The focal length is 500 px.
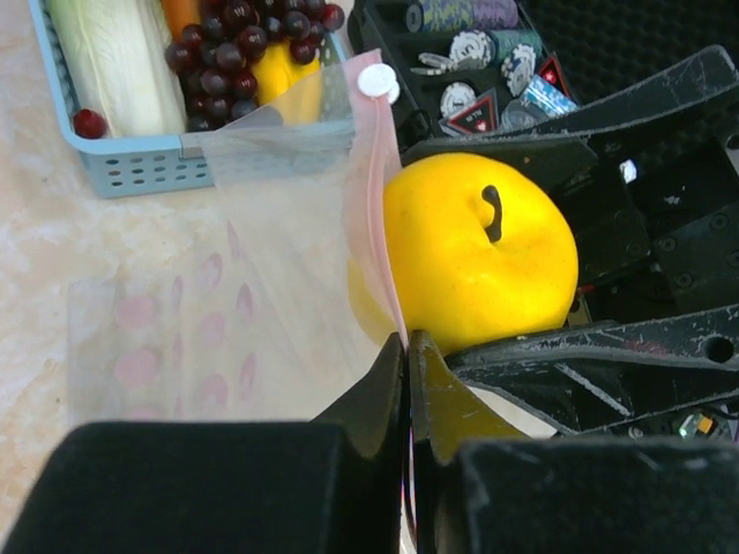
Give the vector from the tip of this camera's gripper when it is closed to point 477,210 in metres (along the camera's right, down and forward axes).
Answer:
(0.021, -0.040, 0.002)

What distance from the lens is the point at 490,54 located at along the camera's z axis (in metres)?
0.518

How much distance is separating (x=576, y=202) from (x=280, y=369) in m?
0.262

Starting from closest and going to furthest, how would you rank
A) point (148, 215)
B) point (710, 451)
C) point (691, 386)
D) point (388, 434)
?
point (710, 451) → point (388, 434) → point (691, 386) → point (148, 215)

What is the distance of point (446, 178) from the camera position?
0.154 m

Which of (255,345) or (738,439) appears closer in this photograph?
(255,345)

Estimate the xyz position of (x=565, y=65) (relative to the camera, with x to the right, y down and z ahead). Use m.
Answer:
(0.232, -0.251, 0.570)

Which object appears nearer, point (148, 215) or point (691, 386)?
point (691, 386)

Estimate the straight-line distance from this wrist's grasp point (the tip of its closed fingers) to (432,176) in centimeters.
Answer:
5.2

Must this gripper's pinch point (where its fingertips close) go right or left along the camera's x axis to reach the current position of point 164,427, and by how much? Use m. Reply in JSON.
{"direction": "left", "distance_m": 0.027}

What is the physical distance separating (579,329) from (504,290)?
0.025m

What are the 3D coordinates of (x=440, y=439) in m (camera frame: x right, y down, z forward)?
(0.011, 0.024, 0.073)

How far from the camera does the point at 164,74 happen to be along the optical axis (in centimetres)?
37.0

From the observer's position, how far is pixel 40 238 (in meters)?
0.372

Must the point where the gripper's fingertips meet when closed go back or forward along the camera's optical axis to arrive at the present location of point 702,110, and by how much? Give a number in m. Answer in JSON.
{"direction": "forward", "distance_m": 0.021}

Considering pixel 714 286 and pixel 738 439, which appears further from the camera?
pixel 738 439

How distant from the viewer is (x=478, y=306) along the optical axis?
14.1 centimetres

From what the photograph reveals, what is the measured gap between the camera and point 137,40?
0.359m

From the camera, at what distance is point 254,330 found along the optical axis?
39.7 cm

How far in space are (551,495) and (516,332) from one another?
0.119 metres

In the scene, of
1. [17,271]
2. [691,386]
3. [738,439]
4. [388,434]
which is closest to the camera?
[388,434]

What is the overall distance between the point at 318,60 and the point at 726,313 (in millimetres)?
379

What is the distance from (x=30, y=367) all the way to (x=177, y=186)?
0.534ft

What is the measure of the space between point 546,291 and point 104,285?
333 millimetres

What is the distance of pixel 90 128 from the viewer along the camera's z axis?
353 millimetres

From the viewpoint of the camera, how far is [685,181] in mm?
189

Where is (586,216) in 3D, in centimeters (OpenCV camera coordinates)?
(9.1, -2.5, 20.2)
